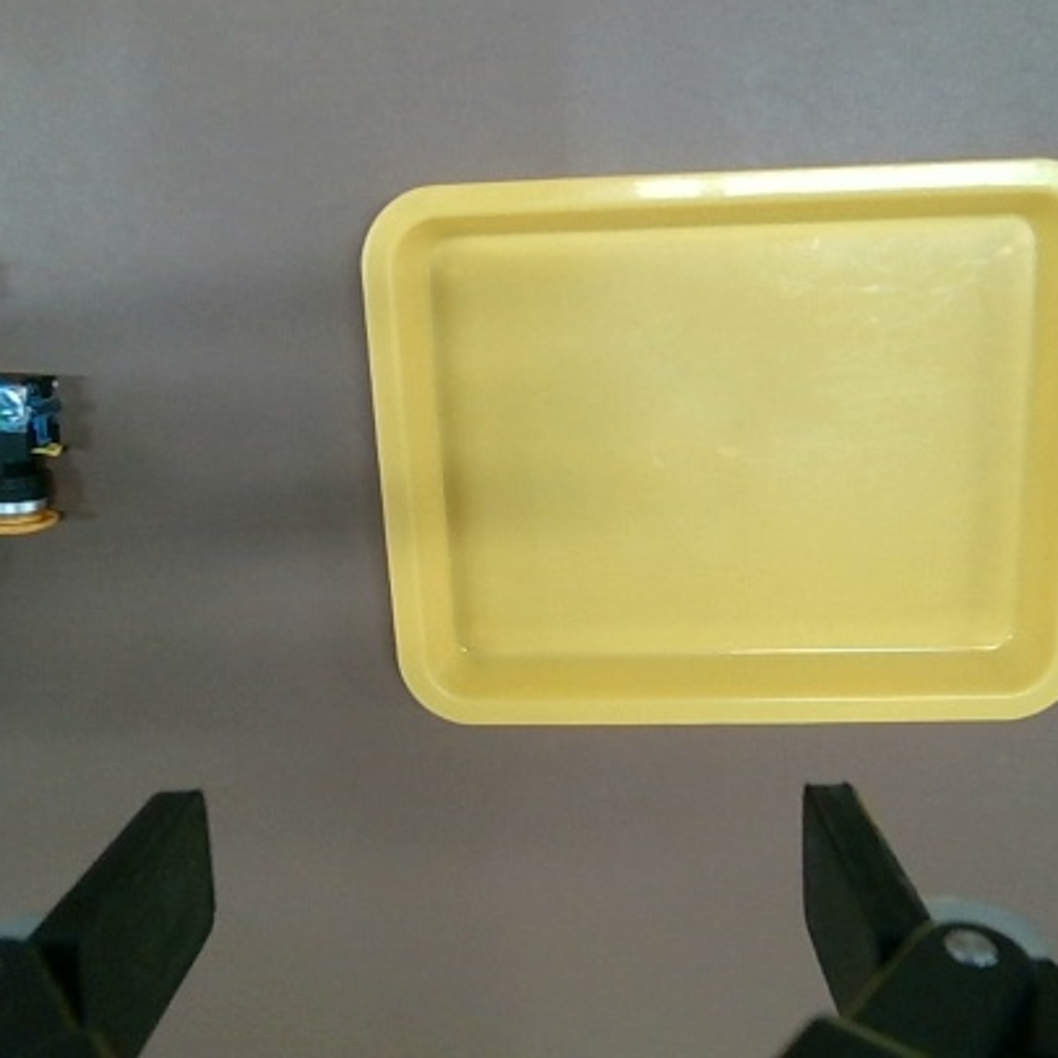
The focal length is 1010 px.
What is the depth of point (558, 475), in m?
0.50
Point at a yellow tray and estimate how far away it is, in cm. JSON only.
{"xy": [738, 444], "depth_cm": 49.3}
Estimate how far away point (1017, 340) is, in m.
0.47
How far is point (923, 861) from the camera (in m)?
0.54
